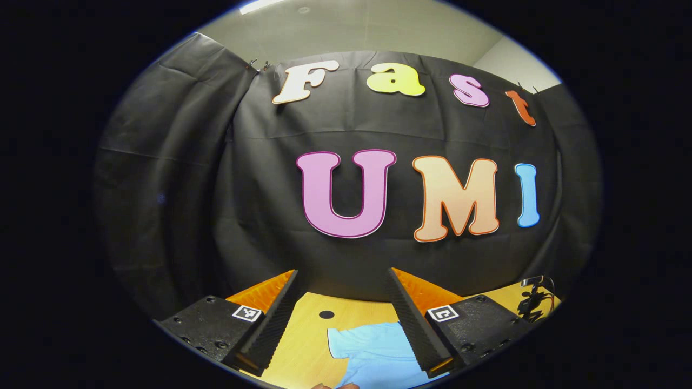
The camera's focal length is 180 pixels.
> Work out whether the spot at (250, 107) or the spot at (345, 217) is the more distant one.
The spot at (250, 107)
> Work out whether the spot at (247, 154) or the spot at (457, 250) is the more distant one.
The spot at (247, 154)
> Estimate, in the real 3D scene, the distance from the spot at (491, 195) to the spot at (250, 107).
104.9 centimeters
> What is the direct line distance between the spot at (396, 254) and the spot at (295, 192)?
39.2 centimeters
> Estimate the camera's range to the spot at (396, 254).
49.3 centimeters
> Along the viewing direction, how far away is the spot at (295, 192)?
54.9 centimeters
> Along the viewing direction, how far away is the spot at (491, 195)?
41.0 centimeters
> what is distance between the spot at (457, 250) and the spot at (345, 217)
38.7 centimeters
